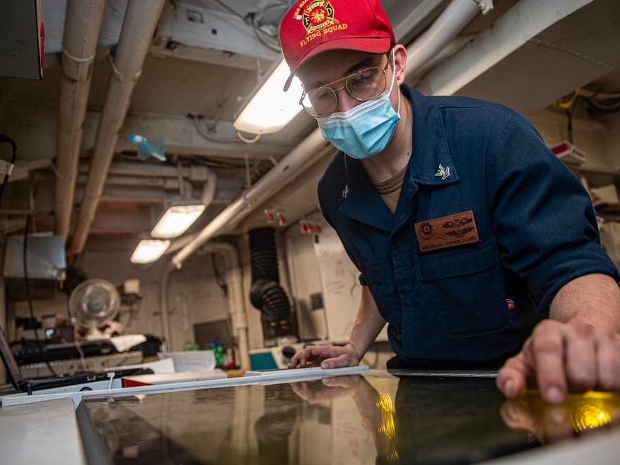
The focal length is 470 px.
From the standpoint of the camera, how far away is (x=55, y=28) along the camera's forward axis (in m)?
2.27

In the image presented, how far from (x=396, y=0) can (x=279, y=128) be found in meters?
1.02

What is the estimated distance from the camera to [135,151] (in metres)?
4.31

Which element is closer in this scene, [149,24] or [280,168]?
[149,24]

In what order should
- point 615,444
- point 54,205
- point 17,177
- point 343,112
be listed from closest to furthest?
point 615,444 → point 343,112 → point 17,177 → point 54,205

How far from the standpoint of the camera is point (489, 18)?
2781mm

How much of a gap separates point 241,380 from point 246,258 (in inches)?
228

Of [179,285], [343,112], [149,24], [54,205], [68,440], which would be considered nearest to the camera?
[68,440]

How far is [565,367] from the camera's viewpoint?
1.49 ft

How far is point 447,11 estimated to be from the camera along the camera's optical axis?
2273 mm

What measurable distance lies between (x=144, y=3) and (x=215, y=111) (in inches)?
81.8

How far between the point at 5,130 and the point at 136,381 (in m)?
2.86

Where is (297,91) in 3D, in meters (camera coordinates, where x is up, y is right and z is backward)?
(0.78, -0.07, -2.63)

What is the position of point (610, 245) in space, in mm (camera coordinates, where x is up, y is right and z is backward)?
(-114, 2664, -4184)

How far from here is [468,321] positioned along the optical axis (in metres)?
1.10

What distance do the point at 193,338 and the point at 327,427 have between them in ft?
25.6

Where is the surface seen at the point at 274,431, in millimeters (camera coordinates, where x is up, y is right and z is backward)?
(-228, -40, -542)

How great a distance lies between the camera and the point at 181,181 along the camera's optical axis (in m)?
4.60

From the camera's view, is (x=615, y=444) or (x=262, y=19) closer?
(x=615, y=444)

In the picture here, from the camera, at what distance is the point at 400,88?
1.40 metres

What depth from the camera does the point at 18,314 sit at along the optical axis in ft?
22.0

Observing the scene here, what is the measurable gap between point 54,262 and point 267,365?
2335 mm

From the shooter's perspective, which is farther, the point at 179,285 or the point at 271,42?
the point at 179,285
